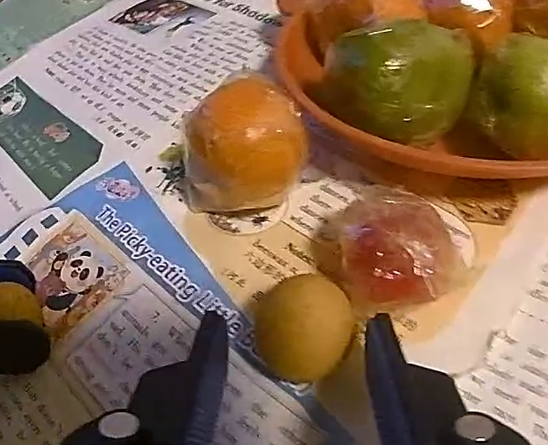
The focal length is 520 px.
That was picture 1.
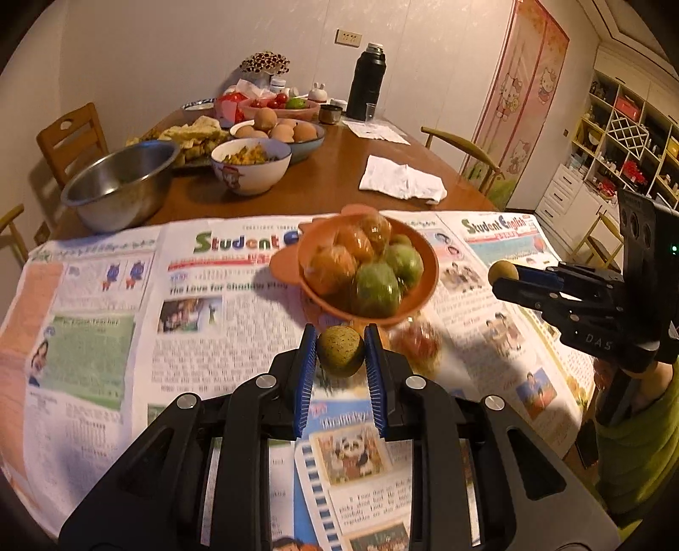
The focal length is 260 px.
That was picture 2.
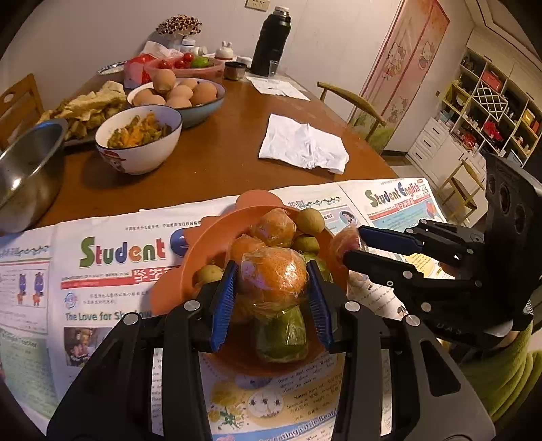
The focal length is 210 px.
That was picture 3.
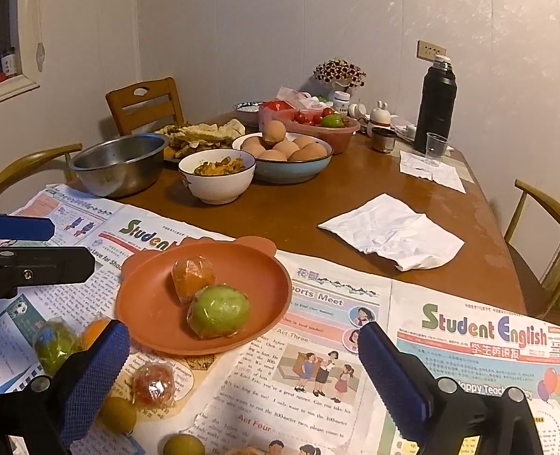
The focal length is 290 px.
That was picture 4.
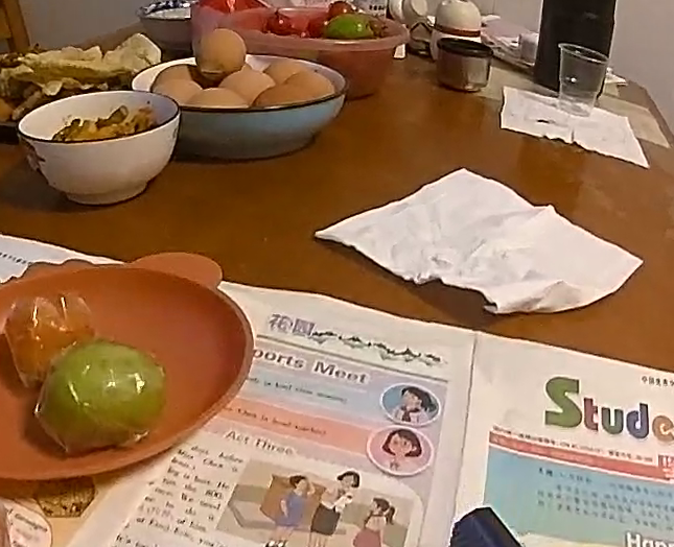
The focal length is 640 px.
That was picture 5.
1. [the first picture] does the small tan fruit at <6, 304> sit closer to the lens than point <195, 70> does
yes
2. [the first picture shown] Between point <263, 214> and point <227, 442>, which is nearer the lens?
Point <227, 442>, I think.
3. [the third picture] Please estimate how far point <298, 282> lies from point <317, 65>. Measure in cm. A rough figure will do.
Somewhere around 140 cm.
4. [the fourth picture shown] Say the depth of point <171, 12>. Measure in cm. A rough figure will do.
I'd estimate 101 cm.
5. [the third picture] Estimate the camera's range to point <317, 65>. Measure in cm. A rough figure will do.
Somewhere near 105 cm.
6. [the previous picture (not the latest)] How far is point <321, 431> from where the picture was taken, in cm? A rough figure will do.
Its depth is about 16 cm.
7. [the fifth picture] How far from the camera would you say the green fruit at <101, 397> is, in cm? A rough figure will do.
Its depth is about 22 cm.
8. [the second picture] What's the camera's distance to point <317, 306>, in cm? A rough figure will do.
That's 23 cm.
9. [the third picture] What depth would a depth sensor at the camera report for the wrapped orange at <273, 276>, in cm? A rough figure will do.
About 10 cm from the camera.
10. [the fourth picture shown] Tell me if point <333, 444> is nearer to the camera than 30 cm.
yes
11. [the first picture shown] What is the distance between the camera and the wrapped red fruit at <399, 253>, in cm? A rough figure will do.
13 cm from the camera.
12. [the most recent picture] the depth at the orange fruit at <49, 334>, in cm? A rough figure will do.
About 25 cm.
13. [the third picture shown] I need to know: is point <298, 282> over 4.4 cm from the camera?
yes
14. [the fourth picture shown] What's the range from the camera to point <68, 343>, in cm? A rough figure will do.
The camera is 16 cm from point <68, 343>.
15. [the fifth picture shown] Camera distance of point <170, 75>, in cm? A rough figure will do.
Depth: 54 cm.
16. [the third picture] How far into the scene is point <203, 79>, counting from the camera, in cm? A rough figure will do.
Depth: 38 cm.
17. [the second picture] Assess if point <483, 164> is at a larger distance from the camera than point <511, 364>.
yes
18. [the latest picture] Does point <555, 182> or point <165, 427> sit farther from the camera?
Point <555, 182> is further.
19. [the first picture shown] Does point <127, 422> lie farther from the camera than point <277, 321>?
no
